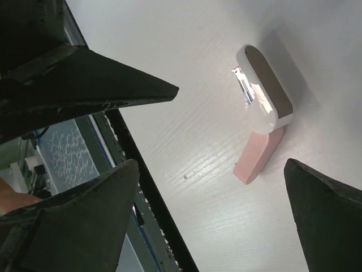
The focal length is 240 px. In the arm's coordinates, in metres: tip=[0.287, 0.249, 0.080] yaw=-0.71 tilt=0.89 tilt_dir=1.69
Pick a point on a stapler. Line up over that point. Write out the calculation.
Stapler: at (267, 96)
Spot straight below the gripper: (256, 142)
Error right in the picture ~ 0.007 m
Error up in the picture ~ 0.036 m
Picture right, in the arm's axes = (cos(yaw), sin(yaw)) = (cos(-0.71), sin(-0.71)) = (0.758, -0.652)
Picture up, in the arm's axes = (-sin(yaw), cos(yaw)) = (0.652, 0.758)
Move = error right * picture right + error up * picture up = 0.007 * (0.758, -0.652) + 0.036 * (0.652, 0.758) = (0.029, 0.023) m
Target = tip + move = (0.287, 0.249) + (0.029, 0.023) = (0.316, 0.272) m
Distance to move = sqrt(0.029**2 + 0.023**2) = 0.037 m
Lined up to begin with (within 0.02 m)? 0.037 >= 0.02, so no
